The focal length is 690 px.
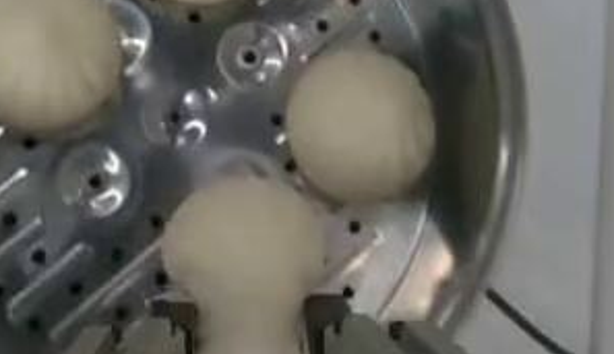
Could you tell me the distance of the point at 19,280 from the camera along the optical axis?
30.4 cm

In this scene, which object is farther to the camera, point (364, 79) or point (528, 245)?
point (528, 245)

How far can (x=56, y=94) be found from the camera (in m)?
0.29

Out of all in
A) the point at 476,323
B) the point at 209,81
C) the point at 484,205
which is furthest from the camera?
the point at 476,323

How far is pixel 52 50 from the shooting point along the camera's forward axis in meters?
0.28

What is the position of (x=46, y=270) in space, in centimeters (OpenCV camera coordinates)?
(-12.1, 4.4, 30.9)

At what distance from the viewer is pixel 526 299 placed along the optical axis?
0.52m

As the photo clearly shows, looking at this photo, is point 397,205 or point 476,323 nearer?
point 397,205

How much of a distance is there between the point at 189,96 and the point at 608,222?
1.167 ft

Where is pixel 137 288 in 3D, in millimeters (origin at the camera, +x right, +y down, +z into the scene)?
(-81, 53, 320)

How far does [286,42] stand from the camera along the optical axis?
0.35 metres

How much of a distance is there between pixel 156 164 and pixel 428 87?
141mm

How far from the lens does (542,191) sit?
53.6cm

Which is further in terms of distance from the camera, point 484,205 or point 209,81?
point 209,81

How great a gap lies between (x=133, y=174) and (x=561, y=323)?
35.0 centimetres

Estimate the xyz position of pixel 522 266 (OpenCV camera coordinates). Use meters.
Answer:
(0.154, 0.064, 0.526)

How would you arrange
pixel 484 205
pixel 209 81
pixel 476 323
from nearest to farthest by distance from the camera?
pixel 484 205 → pixel 209 81 → pixel 476 323

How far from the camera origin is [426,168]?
345 mm

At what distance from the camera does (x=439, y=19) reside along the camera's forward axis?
33.8cm

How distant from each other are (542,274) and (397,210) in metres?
0.22

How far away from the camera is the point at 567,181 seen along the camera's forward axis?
541 mm

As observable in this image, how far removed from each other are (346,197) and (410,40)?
0.295 feet

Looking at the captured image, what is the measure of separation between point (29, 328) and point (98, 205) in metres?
0.06
